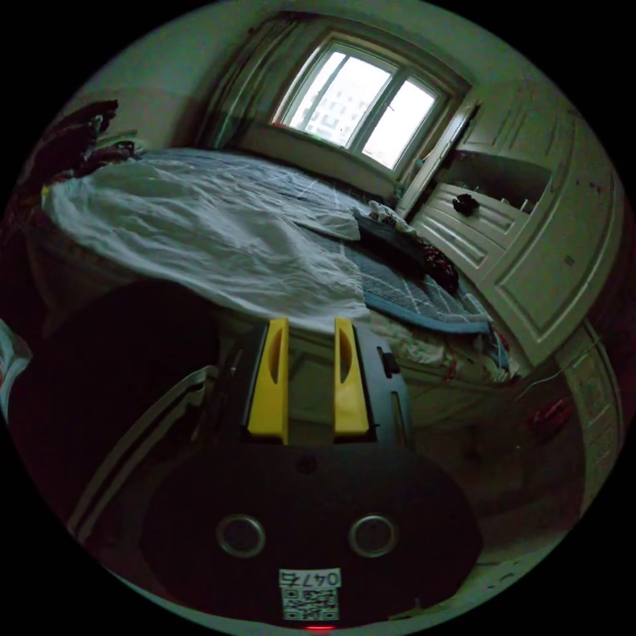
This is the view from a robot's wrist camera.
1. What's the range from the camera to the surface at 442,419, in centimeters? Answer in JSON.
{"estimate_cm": 82.0}
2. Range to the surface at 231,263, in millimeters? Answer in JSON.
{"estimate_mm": 304}
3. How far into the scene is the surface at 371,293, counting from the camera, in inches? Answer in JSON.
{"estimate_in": 17.4}
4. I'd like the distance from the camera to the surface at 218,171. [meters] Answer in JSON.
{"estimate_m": 0.704}
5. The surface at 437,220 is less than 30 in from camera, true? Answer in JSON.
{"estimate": false}
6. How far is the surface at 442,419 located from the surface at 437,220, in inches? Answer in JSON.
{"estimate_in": 67.4}
